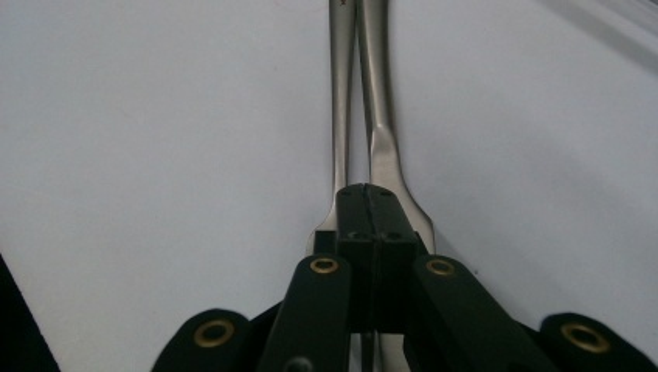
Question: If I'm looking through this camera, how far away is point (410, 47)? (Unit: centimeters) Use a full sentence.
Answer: The z-distance from the camera to point (410, 47) is 14.2 cm.

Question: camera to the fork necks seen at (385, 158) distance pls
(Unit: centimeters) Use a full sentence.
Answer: The estimated depth of the fork necks seen at (385, 158) from the camera is 12.4 cm.

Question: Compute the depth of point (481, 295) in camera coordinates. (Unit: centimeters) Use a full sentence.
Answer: The distance from the camera to point (481, 295) comes out to 5.9 cm.

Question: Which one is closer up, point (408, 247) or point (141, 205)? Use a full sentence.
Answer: Comparing point (408, 247) and point (141, 205), the smaller distance from the camera belongs to point (408, 247).

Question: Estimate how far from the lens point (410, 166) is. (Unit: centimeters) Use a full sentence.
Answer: Point (410, 166) is at a depth of 12.4 cm.

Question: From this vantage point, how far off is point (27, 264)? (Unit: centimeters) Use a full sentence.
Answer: From where the picture was taken, point (27, 264) is about 12.4 cm away.

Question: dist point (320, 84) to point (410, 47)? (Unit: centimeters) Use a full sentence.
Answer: As the crow flies, point (320, 84) to point (410, 47) is 4.1 cm.

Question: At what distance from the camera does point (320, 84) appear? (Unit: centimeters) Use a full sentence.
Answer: From the lens, point (320, 84) is about 14.0 cm away.

